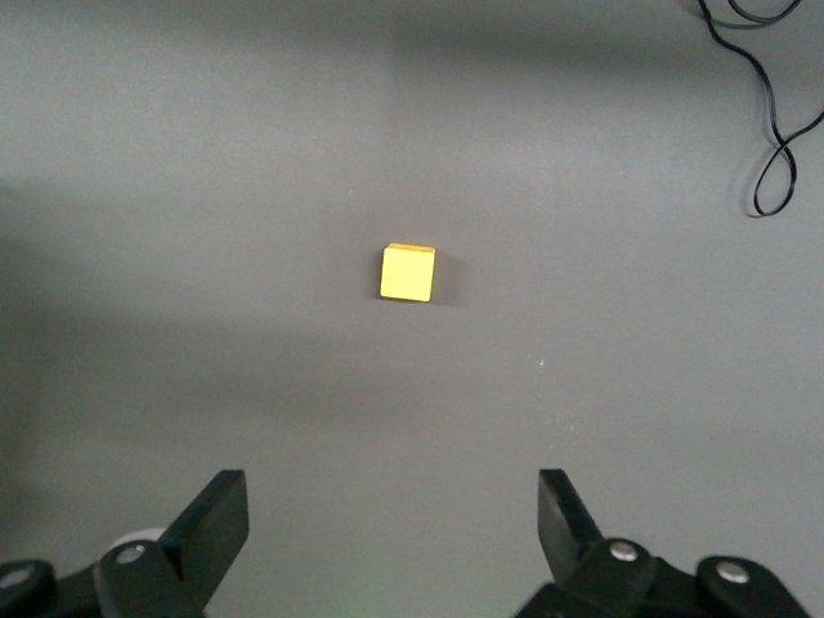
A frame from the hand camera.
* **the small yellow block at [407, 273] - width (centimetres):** 5.1
